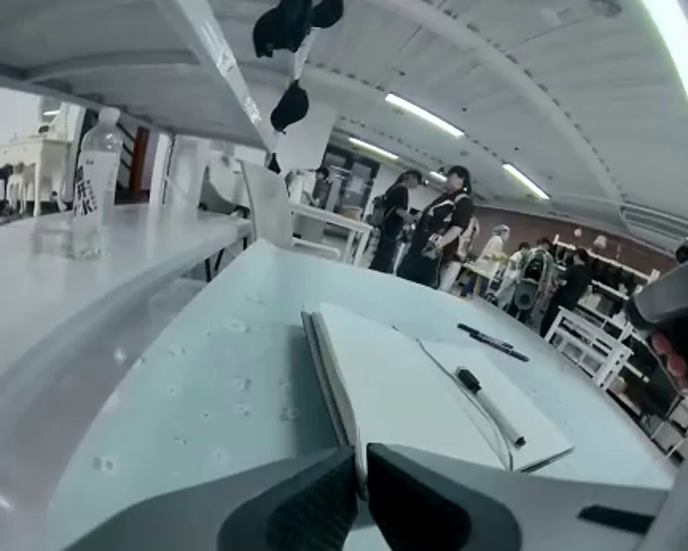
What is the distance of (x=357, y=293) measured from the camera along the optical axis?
45.1 centimetres

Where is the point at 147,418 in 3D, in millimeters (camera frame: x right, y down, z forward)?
(-112, 73, 97)

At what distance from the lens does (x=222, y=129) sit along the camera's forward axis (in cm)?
89.8

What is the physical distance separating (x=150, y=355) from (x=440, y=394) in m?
0.24

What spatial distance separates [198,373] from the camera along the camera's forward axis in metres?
0.15

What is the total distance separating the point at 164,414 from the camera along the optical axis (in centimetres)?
10.5

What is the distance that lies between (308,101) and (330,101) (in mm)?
4102

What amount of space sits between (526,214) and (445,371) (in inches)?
233.66

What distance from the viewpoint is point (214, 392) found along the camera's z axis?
0.14 meters

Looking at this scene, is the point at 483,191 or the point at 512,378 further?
the point at 483,191

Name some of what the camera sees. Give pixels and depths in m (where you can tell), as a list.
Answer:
- bottle [85,196]
- notebook [398,389]: 0.182 m

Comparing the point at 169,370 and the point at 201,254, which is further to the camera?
the point at 201,254

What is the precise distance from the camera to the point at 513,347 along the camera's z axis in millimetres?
441

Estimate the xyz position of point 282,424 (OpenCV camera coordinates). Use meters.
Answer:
(-0.041, 0.095, 0.134)

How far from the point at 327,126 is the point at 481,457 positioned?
225.86 inches

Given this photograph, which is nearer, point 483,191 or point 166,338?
point 166,338

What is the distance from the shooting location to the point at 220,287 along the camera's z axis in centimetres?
25.5

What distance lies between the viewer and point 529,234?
431.6 centimetres
